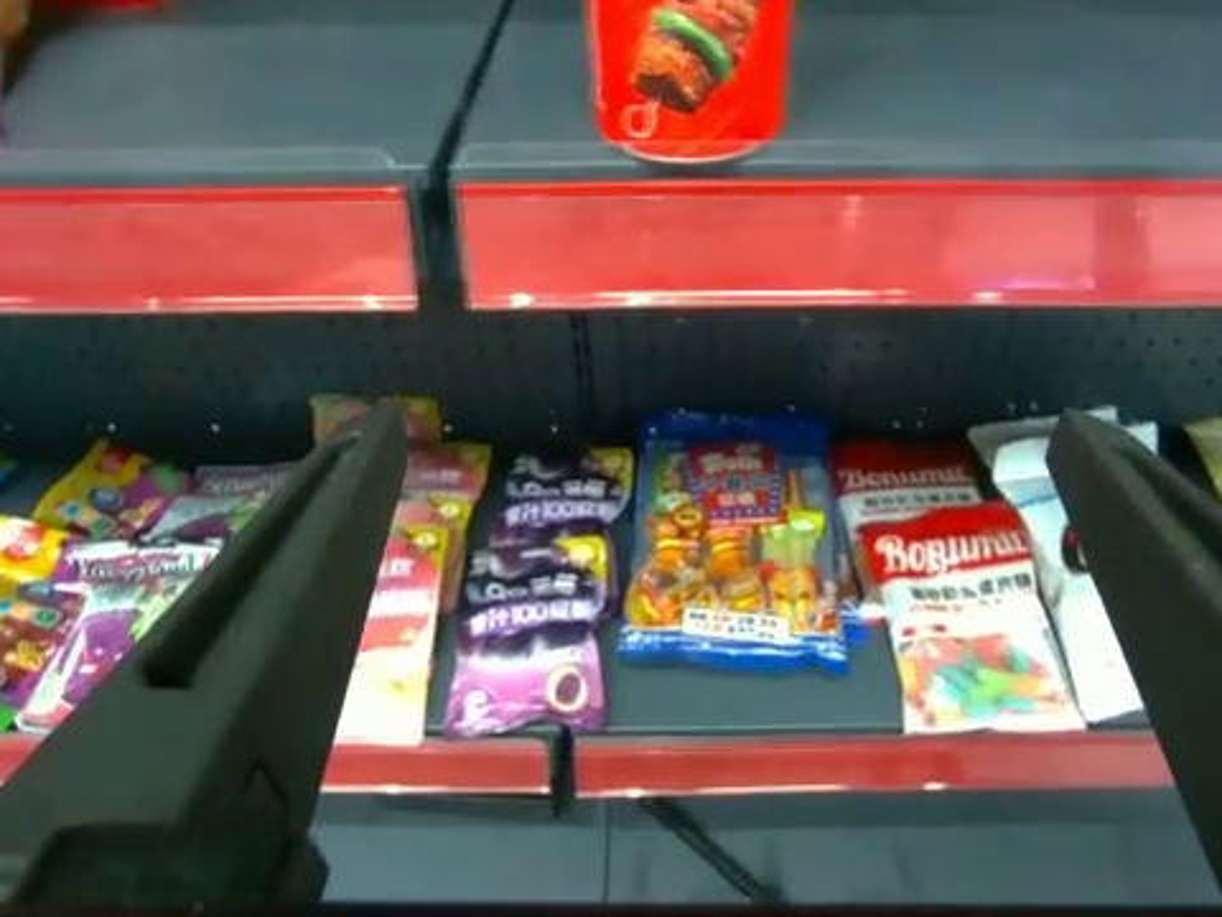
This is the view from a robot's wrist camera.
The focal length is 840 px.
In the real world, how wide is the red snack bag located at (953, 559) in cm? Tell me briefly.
Approximately 10.9 centimetres.
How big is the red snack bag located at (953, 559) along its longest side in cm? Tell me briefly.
I'd guess 16.2 centimetres.
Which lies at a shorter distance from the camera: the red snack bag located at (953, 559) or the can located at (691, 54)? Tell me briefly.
The can, it seems.
